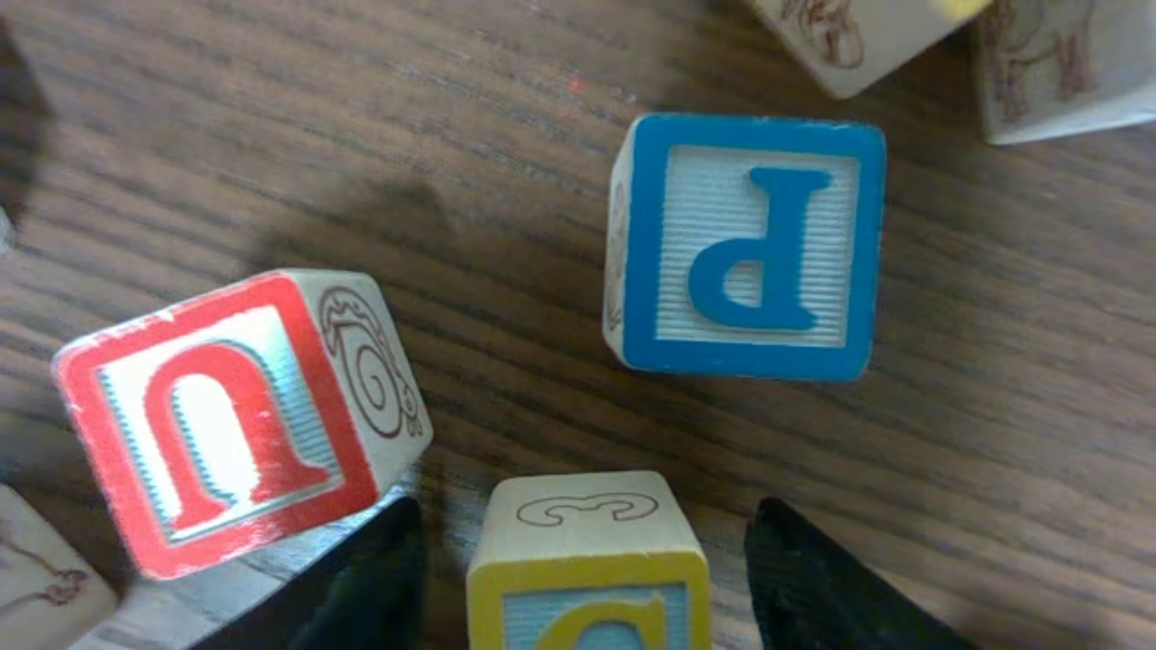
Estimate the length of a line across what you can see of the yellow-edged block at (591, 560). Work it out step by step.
Physical span ≈ 2.8 cm
Edge pixels: (474, 560), (705, 560)
Span in pixels = 705 − 474 = 231 px
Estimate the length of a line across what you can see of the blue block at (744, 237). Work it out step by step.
Physical span ≈ 2.9 cm
Edge pixels: (736, 374), (751, 118)
Span in pixels = √((751 − 736)² + (374 − 118)²) = 256 px
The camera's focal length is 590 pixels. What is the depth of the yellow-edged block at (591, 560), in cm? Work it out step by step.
Distance = focal length × physical span ÷ span in pixels = 590 × 2.8 ÷ 231 = 7.2 cm
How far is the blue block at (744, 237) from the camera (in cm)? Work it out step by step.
Distance = focal length × physical span ÷ span in pixels = 590 × 2.9 ÷ 256 = 6.7 cm
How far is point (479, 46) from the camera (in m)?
0.095
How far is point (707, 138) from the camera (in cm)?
6.7
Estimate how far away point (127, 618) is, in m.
0.099
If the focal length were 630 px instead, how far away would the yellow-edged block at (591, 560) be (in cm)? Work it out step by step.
Distance = focal length × physical span ÷ span in pixels = 630 × 2.8 ÷ 231 = 7.6 cm
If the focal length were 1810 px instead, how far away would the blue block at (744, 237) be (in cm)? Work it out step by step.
Distance = focal length × physical span ÷ span in pixels = 1810 × 2.9 ÷ 256 = 20.5 cm
